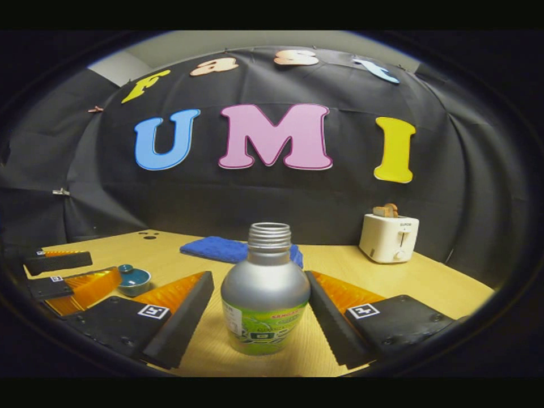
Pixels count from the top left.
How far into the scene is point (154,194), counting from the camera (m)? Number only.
0.565

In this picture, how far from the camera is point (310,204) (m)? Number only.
0.547

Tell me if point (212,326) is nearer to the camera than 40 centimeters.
Yes.

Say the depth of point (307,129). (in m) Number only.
0.487

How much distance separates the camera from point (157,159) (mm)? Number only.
508

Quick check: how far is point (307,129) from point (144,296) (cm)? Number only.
57.2

